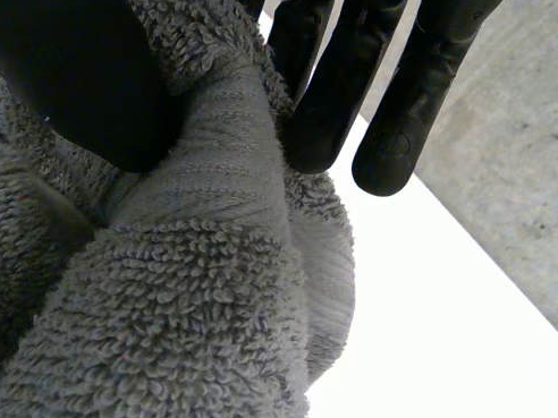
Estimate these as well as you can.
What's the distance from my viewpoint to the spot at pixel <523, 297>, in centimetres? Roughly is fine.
about 63 cm

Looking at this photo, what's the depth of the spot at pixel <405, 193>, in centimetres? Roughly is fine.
about 62 cm

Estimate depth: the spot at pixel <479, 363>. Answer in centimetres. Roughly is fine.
about 42 cm

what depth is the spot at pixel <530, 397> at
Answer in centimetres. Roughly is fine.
about 44 cm

